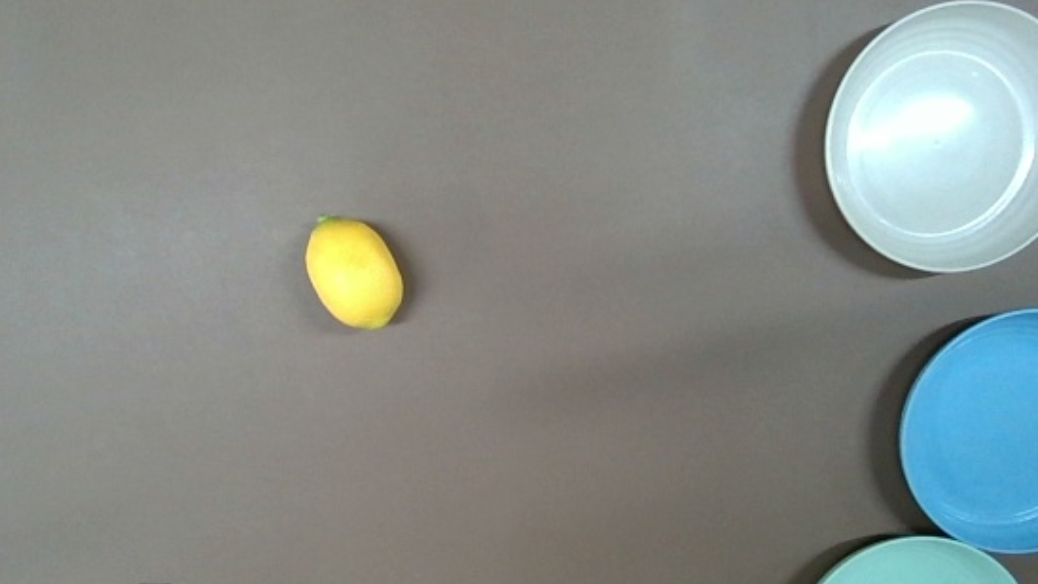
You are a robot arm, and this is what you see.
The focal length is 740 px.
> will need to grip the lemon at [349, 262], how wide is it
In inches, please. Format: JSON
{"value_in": 2.4}
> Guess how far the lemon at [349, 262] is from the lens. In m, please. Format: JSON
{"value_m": 0.525}
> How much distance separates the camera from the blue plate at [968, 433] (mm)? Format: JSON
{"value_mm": 586}
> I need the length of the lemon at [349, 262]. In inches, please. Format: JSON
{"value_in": 3.5}
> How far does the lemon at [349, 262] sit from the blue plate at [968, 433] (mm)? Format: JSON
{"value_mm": 511}
